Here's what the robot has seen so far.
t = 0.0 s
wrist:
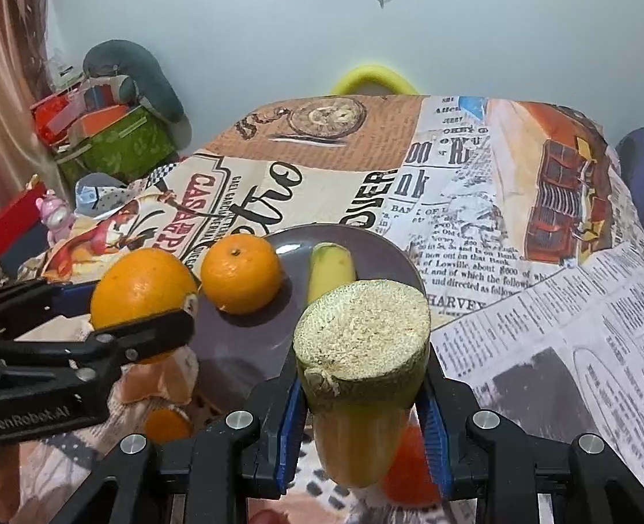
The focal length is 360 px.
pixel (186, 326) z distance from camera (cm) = 15.7
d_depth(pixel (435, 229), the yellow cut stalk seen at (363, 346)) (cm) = 23.9
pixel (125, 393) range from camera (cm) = 24.9
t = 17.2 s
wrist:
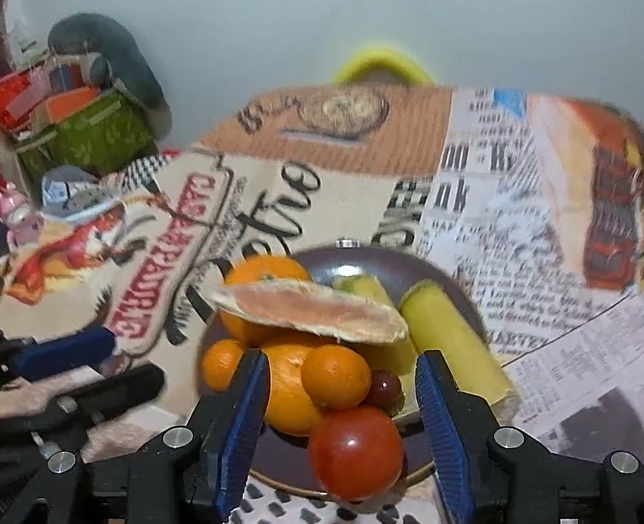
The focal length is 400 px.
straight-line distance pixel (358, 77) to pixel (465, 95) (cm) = 78.0
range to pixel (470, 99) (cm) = 51.9
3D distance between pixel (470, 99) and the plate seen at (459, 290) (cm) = 37.3
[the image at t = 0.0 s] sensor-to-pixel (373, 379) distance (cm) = 8.2
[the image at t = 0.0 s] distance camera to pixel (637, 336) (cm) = 19.3
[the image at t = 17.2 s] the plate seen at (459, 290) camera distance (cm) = 27.1
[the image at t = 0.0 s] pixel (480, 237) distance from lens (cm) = 31.0
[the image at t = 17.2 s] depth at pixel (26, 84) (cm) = 124.5
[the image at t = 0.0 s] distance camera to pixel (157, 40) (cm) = 127.3
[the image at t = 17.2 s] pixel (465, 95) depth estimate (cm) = 53.1
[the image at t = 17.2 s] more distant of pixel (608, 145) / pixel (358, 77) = pixel (358, 77)
